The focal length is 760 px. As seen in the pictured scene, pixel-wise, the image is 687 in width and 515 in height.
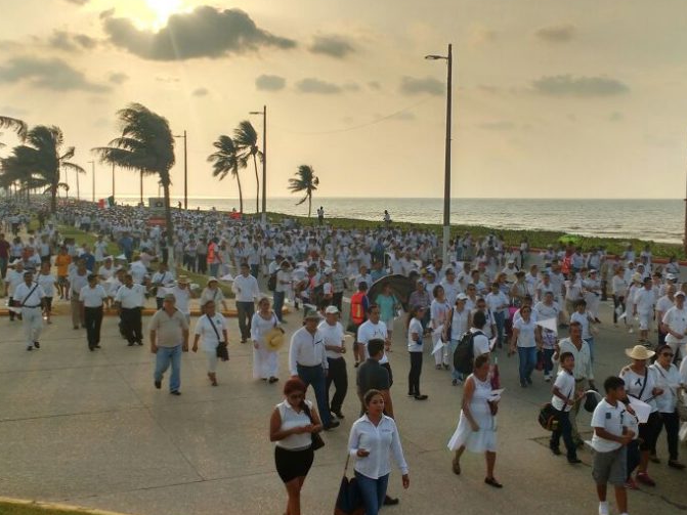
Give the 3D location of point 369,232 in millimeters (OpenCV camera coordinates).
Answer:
(1381, -1297, 40542)

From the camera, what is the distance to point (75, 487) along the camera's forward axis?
7.82 meters

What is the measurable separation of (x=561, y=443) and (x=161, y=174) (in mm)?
34232

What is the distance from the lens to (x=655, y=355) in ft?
32.6

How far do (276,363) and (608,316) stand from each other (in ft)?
37.7

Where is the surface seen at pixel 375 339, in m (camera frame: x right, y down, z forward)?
(0.38, 0.97, 8.91)

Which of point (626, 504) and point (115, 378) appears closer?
point (626, 504)

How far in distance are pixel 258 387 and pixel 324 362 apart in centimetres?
282

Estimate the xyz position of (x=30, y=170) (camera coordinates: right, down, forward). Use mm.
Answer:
(-25239, -6985, 63095)

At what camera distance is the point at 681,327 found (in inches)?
487

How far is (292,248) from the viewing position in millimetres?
28753

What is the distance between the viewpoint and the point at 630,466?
25.4ft

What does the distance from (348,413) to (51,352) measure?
695 cm

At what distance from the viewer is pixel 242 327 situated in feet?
54.3

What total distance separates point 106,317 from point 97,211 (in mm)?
65566

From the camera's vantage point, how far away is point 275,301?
1847 centimetres

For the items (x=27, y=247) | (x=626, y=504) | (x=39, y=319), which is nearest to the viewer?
(x=626, y=504)

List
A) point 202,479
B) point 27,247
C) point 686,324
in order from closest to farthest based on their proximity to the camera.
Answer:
point 202,479 < point 686,324 < point 27,247

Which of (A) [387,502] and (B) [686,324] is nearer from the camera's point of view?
(A) [387,502]

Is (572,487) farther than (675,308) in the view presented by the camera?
No

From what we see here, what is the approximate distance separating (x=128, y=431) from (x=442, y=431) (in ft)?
13.3

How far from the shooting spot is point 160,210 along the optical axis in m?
78.7

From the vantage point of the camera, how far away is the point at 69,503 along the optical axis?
7.39 metres
